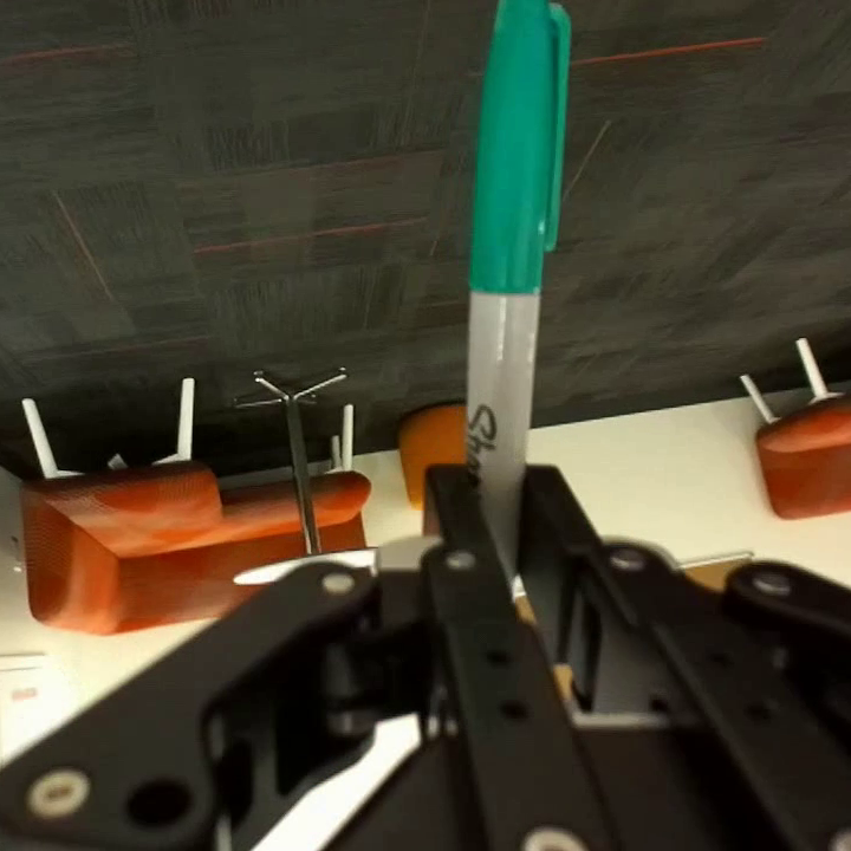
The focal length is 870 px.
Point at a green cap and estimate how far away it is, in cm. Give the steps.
Position in the image: (523, 110)
Opposite edges: (478, 144), (562, 149)
Size in pixels = √((562 − 478)² + (149 − 144)²) = 84 px
Physical size ≈ 1.4 cm
Depth = focal length × physical size / size in pixels = 870 × 1.4 / 84 = 14.5 cm
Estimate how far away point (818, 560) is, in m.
4.447
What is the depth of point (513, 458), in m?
0.162
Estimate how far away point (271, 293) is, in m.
2.570
